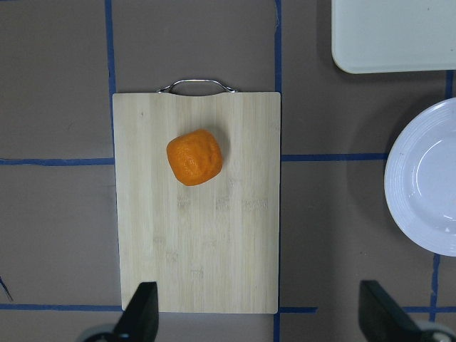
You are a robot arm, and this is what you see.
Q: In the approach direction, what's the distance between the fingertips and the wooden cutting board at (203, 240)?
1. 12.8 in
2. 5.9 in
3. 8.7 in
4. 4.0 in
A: 1
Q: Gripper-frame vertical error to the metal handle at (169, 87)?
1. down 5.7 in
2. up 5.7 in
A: 2
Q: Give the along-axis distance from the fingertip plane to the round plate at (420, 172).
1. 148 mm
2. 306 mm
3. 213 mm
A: 2
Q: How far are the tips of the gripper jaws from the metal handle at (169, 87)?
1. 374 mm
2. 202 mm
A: 1
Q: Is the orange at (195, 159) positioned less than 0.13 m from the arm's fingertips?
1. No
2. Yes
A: 1
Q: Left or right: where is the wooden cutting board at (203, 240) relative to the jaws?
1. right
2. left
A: 2
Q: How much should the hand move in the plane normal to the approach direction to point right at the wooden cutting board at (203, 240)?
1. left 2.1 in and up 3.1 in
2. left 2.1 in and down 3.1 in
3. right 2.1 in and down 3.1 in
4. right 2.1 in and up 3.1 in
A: 2
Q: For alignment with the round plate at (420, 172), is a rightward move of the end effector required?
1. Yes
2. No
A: 1
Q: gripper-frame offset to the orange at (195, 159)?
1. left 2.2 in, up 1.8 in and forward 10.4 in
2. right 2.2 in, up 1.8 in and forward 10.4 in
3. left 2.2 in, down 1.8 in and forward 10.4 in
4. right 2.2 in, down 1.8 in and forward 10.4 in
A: 1
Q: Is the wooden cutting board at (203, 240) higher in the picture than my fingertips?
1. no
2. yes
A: 2
